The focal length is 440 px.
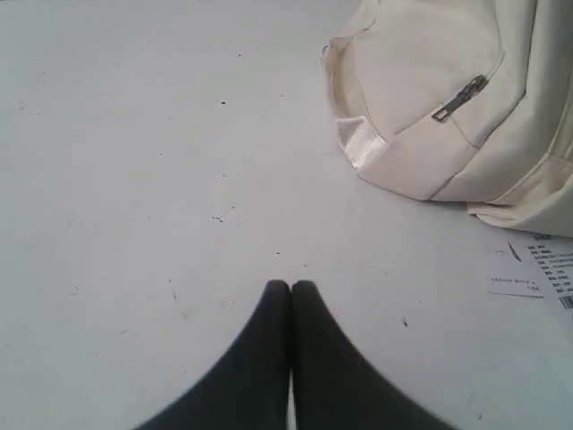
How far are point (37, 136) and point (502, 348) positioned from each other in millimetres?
363

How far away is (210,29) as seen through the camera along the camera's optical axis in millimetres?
516

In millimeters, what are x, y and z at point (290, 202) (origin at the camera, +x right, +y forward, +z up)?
(4, 305, -5)

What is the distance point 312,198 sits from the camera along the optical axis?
30.7 centimetres

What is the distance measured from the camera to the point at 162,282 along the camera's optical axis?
10.54 inches

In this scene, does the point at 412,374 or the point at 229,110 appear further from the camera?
the point at 229,110

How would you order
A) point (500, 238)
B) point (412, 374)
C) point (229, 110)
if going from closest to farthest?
point (412, 374) < point (500, 238) < point (229, 110)

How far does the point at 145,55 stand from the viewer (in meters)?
0.461

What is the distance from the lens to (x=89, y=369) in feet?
0.744

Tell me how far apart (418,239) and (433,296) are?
42mm

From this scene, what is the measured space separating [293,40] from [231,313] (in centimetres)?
34.8

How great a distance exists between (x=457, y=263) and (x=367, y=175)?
8.2 cm

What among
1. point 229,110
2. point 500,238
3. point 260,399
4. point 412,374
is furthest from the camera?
point 229,110

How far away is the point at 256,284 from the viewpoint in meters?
0.259

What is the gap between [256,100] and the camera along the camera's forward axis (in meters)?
0.398

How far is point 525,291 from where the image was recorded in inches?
10.00

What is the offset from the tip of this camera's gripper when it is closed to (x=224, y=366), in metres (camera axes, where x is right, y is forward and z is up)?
(-0.012, -0.043, 0.002)

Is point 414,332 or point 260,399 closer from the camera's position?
point 260,399

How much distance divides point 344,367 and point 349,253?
0.652ft

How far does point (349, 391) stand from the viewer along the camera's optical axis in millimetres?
68

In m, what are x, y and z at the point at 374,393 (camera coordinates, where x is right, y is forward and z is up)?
(0.014, 0.068, -0.030)

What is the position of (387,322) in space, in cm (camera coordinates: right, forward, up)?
(5.5, 23.9, -6.9)

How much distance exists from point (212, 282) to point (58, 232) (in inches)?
4.48

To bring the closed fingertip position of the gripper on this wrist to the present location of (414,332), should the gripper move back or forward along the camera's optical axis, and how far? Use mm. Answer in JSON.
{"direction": "forward", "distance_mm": 115}

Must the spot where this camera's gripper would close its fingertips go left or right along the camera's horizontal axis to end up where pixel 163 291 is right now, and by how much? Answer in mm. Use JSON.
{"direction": "left", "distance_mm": 74}

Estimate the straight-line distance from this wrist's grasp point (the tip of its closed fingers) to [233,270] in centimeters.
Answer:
15.4

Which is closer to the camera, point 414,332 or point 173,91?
point 414,332
